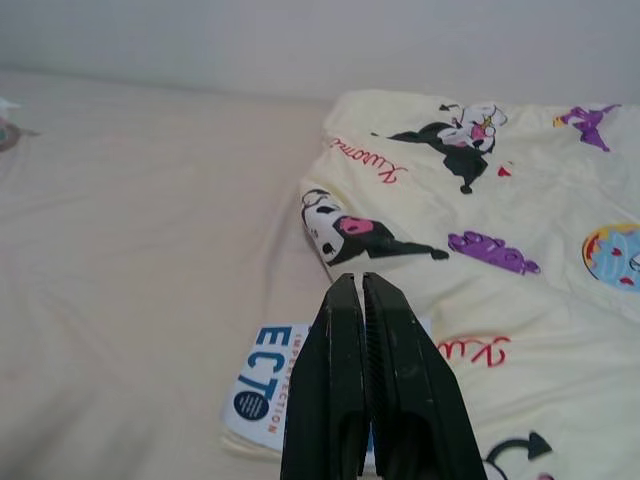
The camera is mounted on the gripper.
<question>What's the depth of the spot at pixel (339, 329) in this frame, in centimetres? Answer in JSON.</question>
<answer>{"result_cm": 8.2}</answer>
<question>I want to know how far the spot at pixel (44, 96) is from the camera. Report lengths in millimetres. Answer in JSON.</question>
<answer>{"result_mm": 939}</answer>
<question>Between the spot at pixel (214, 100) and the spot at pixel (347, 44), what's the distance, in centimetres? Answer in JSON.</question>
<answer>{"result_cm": 32.2}</answer>
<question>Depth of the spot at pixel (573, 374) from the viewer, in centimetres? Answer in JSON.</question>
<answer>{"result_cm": 33.7}</answer>
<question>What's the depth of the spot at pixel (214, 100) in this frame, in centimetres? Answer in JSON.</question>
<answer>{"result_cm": 92.4}</answer>
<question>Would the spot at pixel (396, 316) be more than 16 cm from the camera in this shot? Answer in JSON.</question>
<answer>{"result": false}</answer>
